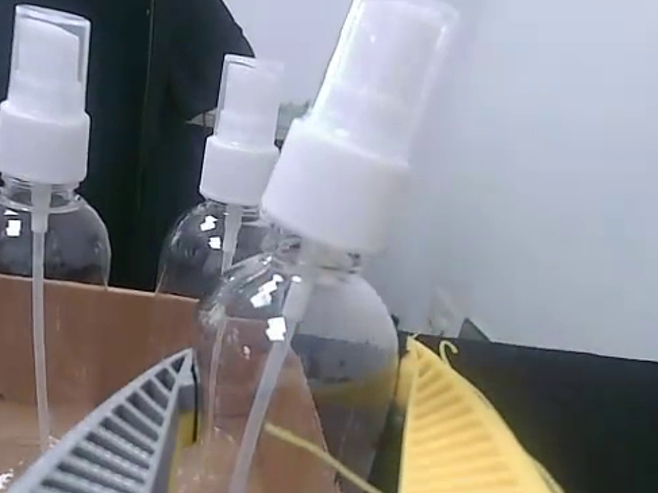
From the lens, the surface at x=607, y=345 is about 103.8 cm away.
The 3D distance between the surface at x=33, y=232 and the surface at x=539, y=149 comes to 114.5 cm.
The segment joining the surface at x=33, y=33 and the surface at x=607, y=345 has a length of 105.8 cm.
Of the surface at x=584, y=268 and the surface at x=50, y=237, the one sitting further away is the surface at x=584, y=268.
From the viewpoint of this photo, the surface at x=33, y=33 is 14.0 cm away.
